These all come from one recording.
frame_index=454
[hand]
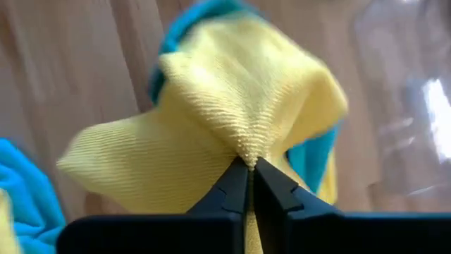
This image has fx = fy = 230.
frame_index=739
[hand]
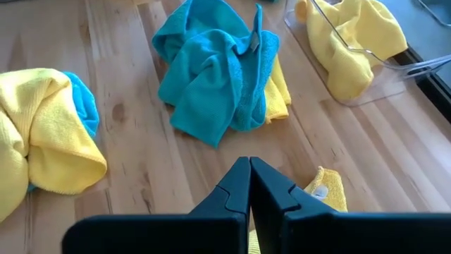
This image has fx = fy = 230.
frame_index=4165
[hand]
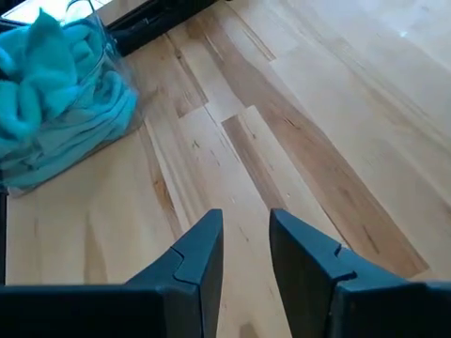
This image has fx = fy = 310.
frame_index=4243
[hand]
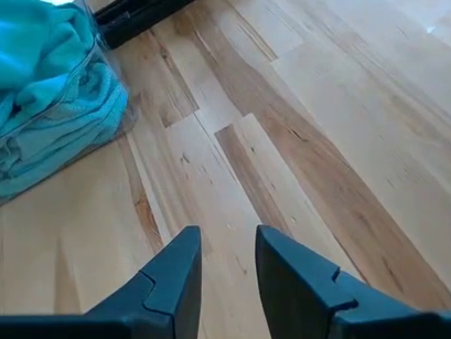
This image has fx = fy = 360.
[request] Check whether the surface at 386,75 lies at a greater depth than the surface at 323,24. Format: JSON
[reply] {"value": false}
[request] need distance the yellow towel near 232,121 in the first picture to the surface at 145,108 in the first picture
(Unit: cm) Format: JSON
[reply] {"value_cm": 15.7}
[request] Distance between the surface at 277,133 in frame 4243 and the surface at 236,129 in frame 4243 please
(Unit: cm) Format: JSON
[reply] {"value_cm": 4.2}
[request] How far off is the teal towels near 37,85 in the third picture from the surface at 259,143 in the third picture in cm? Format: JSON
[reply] {"value_cm": 24.3}
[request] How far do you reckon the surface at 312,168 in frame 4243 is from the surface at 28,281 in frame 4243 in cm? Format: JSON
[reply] {"value_cm": 29.7}
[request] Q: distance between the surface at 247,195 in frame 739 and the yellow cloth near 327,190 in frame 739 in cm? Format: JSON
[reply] {"value_cm": 24.6}
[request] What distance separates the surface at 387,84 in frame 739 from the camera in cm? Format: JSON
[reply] {"value_cm": 38.2}
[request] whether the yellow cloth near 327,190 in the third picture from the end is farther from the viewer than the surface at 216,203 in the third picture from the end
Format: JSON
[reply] {"value": true}
